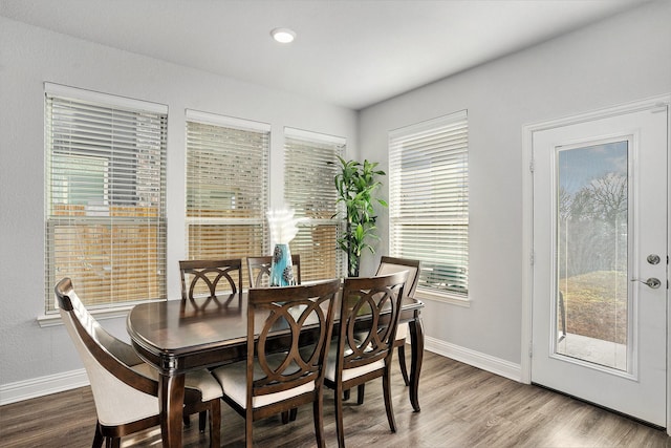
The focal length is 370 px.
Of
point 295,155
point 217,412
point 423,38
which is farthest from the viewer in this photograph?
point 295,155

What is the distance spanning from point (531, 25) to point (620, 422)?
9.30ft

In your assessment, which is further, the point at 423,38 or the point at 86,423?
the point at 423,38

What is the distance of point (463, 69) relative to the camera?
3549 millimetres

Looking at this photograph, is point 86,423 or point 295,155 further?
point 295,155

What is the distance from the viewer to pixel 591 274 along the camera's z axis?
2723 mm

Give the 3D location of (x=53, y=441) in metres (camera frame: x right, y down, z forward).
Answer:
(-1.69, 1.31, 2.23)

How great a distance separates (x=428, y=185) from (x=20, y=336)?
3.80m

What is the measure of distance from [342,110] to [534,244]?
277 centimetres

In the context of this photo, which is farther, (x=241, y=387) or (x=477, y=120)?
(x=477, y=120)

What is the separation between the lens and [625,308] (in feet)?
8.36

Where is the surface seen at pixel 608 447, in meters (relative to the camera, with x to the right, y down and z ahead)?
(1.61, 1.32, 2.19)

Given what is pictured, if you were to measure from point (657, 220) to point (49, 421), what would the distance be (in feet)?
13.8

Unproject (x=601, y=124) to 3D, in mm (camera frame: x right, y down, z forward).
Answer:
(1913, -717, 2668)

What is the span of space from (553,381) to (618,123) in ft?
6.52

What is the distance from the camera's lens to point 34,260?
2.83 meters

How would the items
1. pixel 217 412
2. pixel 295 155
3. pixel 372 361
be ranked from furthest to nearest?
pixel 295 155
pixel 372 361
pixel 217 412

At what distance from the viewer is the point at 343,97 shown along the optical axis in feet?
14.2

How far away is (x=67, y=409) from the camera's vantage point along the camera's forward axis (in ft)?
8.60

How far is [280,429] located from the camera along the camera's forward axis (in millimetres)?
2359

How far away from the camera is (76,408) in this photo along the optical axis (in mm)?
2639

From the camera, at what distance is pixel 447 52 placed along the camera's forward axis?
3.19 metres

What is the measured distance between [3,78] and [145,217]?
138cm
